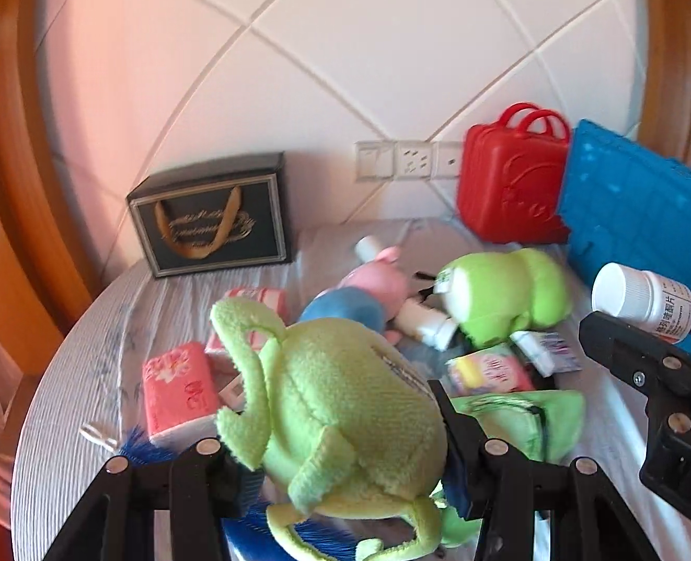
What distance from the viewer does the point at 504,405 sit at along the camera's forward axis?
10.37 inches

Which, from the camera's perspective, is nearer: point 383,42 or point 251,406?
point 251,406

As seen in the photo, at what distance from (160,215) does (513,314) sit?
0.541 metres

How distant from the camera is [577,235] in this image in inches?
18.01

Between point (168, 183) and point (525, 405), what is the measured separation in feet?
1.881

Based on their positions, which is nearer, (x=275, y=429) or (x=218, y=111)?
(x=275, y=429)

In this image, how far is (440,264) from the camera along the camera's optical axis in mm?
556

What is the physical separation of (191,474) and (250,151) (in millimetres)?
586

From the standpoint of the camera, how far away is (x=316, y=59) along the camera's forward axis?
47.1 cm

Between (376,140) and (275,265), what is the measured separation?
0.307m

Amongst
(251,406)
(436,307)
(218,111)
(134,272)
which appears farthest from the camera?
(134,272)

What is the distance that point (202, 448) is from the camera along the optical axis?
0.069 meters

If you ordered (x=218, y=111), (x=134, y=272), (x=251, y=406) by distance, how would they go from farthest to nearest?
(x=134, y=272), (x=218, y=111), (x=251, y=406)

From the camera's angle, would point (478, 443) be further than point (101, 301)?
No

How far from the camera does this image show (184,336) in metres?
0.428

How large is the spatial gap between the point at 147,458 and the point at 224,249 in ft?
1.181

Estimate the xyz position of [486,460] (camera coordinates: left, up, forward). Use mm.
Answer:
(-35, -44, 65)

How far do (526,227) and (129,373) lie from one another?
2.394 feet

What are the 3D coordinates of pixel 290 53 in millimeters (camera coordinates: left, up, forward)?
(95, 400, 454)

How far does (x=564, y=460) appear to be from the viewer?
25.7 centimetres

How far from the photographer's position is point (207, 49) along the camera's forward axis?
41.4 cm

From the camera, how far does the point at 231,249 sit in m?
0.527

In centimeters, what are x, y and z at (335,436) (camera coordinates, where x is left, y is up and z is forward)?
(0.2, -3.1, 5.9)
